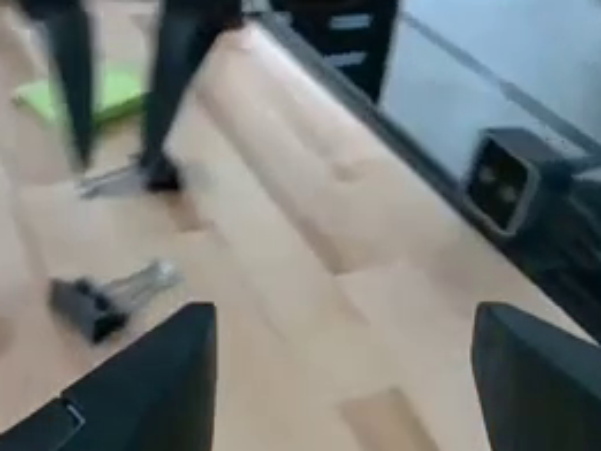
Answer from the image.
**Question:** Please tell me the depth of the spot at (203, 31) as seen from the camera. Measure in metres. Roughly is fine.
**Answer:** 0.28

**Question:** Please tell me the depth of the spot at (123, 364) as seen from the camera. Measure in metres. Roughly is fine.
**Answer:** 0.08

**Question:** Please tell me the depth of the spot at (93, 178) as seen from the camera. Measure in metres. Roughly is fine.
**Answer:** 0.42

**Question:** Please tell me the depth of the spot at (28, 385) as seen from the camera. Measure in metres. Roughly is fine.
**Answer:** 0.30

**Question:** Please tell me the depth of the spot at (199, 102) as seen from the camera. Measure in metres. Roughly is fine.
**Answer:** 0.51

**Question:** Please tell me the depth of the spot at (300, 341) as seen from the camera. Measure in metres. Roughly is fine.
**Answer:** 0.34

